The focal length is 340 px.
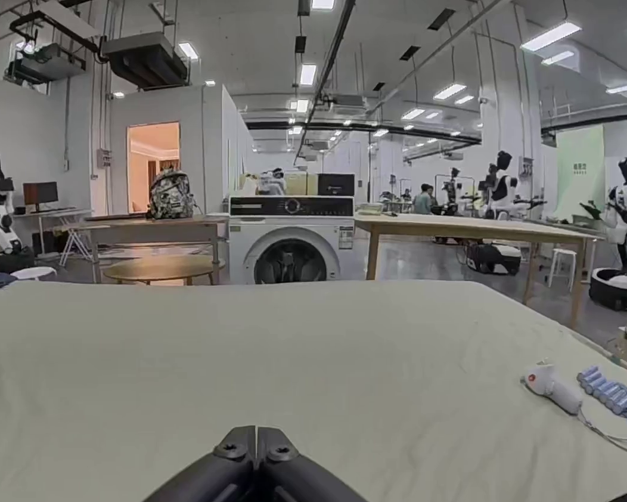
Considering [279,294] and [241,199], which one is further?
[241,199]

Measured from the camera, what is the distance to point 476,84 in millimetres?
6778

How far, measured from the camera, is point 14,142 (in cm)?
385.0

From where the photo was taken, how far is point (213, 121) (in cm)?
611.5

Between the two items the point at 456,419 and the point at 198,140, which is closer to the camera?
the point at 456,419

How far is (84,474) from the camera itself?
253mm

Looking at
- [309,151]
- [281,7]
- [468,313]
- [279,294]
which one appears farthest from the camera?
[309,151]

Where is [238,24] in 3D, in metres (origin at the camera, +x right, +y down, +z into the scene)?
(-1.526, -5.426, 6.809)

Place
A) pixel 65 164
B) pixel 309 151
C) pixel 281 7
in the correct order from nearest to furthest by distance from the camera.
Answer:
pixel 65 164 < pixel 281 7 < pixel 309 151

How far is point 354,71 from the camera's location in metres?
8.443

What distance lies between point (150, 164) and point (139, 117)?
1.040 m

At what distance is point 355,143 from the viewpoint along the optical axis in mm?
8225

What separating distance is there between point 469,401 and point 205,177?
647.9 centimetres

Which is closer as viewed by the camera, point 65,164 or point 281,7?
point 65,164

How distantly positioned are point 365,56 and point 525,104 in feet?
14.295

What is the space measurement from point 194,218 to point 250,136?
726.9 centimetres

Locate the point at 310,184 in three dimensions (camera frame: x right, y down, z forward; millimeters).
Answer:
(-54, -1606, 8135)

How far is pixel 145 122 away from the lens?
5.909 m

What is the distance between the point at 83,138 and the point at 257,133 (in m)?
4.323

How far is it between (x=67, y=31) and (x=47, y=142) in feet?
7.320

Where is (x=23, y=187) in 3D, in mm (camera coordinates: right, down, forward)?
(-4476, -1140, 3941)

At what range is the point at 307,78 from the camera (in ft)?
23.831

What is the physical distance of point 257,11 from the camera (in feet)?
20.981
